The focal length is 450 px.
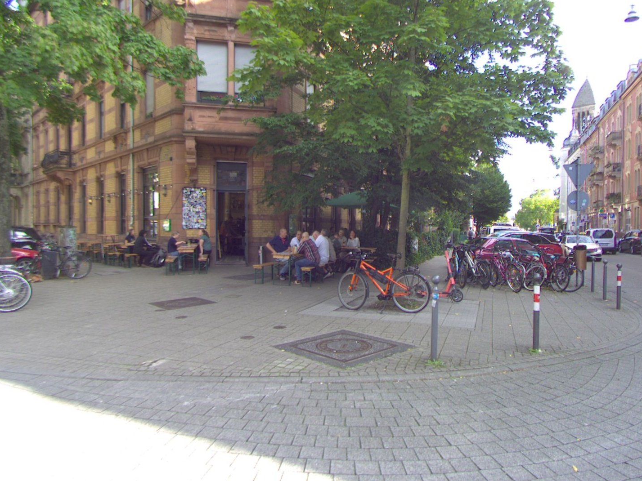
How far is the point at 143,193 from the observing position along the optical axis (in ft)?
60.0

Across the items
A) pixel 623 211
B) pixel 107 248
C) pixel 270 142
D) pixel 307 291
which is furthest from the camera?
pixel 623 211

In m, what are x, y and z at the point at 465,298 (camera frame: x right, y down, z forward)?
(3.13, 1.20, 9.59)

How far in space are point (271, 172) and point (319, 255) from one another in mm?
3548

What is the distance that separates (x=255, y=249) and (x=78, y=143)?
13.9 meters

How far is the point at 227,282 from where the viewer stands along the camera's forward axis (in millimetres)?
11651

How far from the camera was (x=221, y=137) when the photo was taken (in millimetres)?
15003

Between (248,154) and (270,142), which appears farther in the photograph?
(248,154)

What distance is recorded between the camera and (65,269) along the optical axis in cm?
1259

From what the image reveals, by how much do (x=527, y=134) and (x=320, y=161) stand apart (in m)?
6.51

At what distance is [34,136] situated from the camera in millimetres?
31278

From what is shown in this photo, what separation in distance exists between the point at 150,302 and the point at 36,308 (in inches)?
77.0

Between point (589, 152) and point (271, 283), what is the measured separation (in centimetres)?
7354

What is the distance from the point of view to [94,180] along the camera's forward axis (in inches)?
871

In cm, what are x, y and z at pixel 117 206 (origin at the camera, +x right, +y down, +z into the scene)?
(-896, -146, 2006)

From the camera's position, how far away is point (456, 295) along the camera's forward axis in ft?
29.7

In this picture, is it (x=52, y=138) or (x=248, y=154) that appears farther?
(x=52, y=138)

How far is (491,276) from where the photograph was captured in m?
11.4

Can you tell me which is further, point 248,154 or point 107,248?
point 107,248

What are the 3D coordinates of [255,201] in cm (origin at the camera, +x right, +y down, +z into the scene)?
(-236, -136, 1624)

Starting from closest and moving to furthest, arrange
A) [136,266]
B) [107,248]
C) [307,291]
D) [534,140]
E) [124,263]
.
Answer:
[534,140] < [307,291] < [136,266] < [124,263] < [107,248]

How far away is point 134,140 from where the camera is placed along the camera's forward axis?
18.3 m

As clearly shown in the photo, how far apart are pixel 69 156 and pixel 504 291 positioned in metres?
24.9
